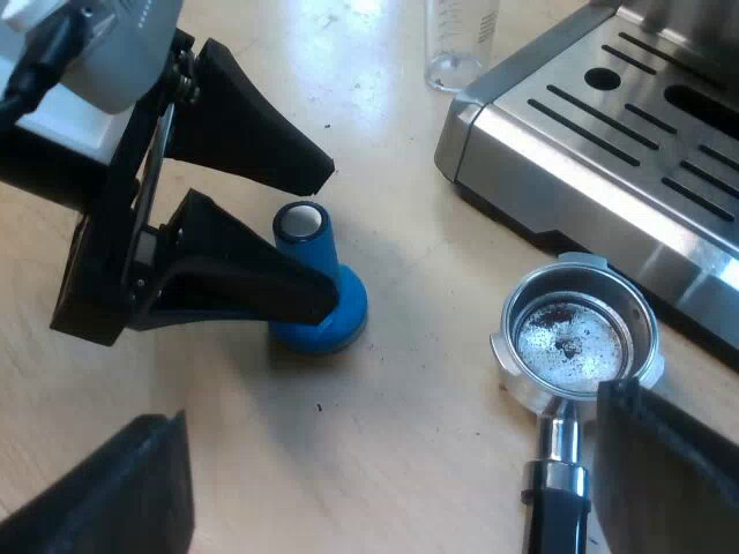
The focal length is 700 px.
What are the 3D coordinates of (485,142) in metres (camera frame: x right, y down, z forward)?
(0.054, -0.075, 0.359)

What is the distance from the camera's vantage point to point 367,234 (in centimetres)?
38.8

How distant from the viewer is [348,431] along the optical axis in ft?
1.051

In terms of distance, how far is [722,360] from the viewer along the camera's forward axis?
337 millimetres

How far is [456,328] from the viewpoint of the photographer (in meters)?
0.351

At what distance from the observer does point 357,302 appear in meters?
0.344

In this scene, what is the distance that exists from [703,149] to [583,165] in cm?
5.8

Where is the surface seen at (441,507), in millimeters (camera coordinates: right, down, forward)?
(26, 92, 300)

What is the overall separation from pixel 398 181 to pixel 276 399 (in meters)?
0.151

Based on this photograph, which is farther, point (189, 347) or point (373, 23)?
point (373, 23)

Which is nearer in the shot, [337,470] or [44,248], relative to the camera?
[337,470]

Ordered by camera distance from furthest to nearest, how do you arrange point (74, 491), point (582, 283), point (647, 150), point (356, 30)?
1. point (356, 30)
2. point (647, 150)
3. point (582, 283)
4. point (74, 491)

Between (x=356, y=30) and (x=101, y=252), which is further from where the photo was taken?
(x=356, y=30)

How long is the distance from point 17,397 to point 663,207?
1.020 feet

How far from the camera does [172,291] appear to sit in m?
0.257

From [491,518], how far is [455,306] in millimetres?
107

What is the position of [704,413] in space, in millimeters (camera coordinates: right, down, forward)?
(147, 56, 321)

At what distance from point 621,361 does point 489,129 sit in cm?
13.8

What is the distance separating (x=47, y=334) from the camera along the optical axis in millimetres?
355

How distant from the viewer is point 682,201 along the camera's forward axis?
1.051 feet

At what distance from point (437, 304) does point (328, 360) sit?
0.063m

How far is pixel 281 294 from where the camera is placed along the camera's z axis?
0.874 feet

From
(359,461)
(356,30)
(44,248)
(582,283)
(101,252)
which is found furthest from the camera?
(356,30)
